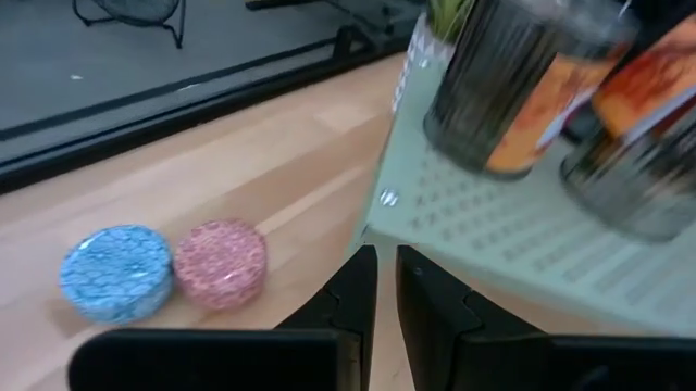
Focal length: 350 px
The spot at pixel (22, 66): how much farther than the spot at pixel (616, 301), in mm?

approx. 1439 millimeters

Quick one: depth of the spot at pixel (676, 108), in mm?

approx. 165 millimeters

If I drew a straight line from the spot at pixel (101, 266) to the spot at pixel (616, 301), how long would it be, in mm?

approx. 291 millimeters

